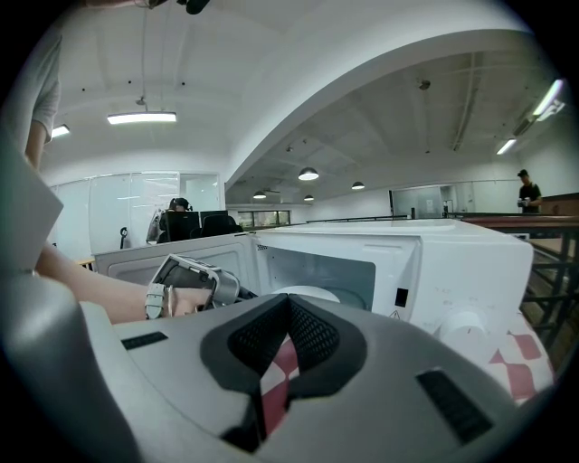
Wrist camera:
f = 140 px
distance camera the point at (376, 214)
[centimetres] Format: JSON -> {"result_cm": 523.8}
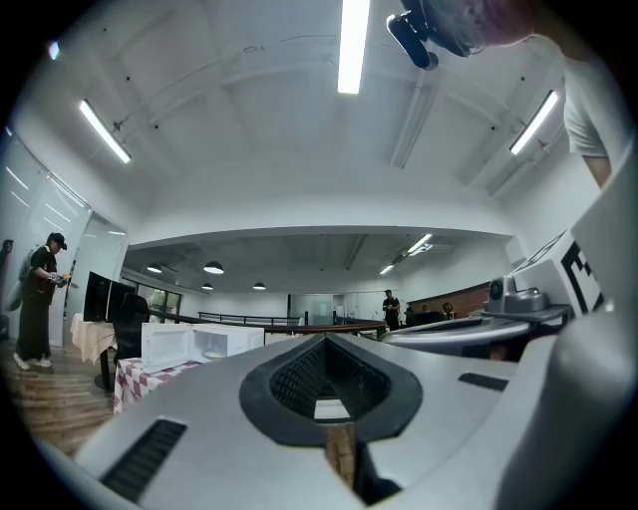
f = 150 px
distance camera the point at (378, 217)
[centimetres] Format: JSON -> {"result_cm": 179.7}
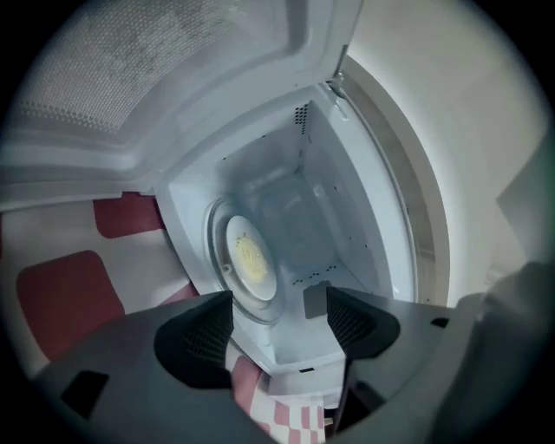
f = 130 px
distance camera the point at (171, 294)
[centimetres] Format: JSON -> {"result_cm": 11.2}
